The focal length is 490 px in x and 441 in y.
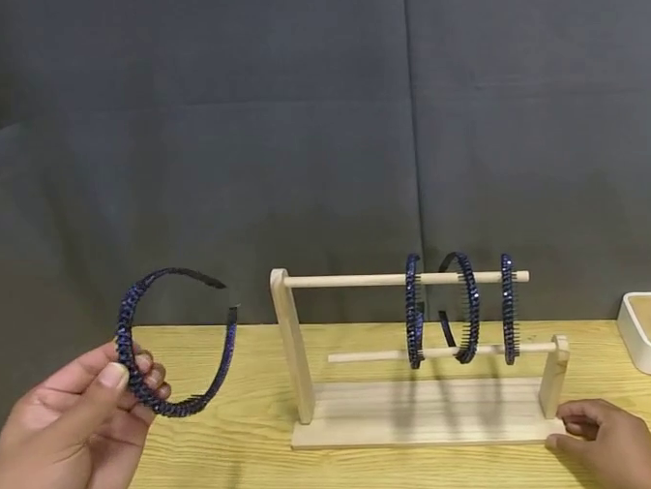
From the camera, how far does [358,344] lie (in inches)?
28.89

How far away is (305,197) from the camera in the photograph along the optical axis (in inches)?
25.27

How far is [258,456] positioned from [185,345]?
238 millimetres

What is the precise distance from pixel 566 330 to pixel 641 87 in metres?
0.392

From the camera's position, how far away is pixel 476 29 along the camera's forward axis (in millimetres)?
476

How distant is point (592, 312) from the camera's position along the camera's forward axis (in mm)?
683

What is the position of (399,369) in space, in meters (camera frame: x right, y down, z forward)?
(0.103, 0.192, 0.666)

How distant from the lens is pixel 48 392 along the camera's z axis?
36.0 cm

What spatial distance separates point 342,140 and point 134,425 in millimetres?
381

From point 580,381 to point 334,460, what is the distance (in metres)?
0.341

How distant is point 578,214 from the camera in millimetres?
590

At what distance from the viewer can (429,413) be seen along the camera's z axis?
597 mm

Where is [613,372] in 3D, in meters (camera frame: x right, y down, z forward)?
(0.395, 0.196, 0.609)

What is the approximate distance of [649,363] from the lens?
58.2 cm

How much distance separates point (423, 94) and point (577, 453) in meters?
0.470

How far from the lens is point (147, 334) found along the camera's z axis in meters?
0.805

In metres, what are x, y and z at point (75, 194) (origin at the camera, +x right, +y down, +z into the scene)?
(-0.307, -0.069, 0.677)

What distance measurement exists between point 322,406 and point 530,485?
0.273 m
